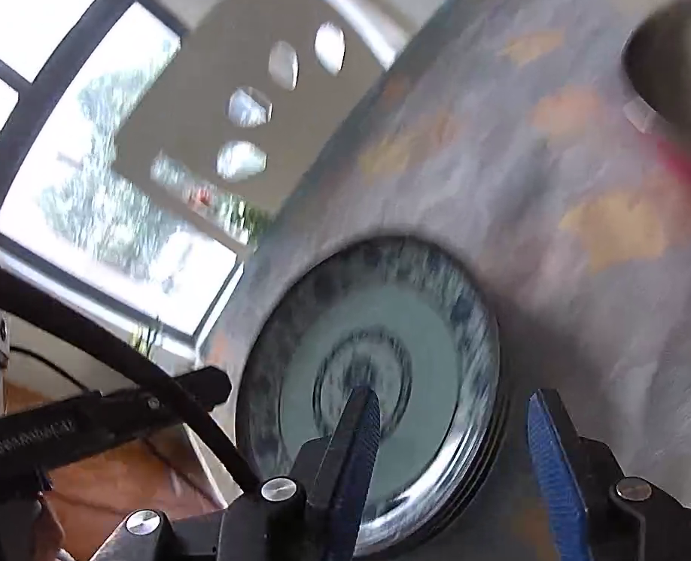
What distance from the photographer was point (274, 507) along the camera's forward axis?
0.075 meters

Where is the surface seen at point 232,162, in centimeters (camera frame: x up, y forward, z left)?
(13.4, 51.7, 13.4)

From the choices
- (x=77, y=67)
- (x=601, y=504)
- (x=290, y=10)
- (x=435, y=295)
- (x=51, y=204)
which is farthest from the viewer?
(x=51, y=204)

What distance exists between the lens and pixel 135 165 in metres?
0.476

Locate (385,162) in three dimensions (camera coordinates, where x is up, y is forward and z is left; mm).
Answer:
(90, 345, -28)

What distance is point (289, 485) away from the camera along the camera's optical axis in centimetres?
8.2

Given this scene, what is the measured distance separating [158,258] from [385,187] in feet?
5.499

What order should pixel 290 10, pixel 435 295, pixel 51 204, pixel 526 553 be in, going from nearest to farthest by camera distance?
pixel 526 553 → pixel 435 295 → pixel 290 10 → pixel 51 204

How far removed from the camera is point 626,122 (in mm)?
216

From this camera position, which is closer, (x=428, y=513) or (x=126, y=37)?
(x=428, y=513)

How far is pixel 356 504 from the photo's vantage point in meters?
0.088

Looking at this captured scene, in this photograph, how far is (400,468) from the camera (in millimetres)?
206

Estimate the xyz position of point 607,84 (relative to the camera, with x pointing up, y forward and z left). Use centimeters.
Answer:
(12.5, 23.7, -15.6)

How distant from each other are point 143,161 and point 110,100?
1247mm

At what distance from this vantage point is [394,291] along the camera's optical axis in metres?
0.256

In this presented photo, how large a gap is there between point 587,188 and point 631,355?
9.6cm

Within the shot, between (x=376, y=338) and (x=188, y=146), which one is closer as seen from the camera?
(x=376, y=338)

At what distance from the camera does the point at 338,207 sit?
358mm

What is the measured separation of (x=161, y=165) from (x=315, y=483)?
48.2cm

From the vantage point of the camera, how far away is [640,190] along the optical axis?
19.5cm

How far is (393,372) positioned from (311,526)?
6.45 inches

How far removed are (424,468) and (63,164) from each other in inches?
67.25

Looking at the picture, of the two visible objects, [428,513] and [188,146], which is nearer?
[428,513]
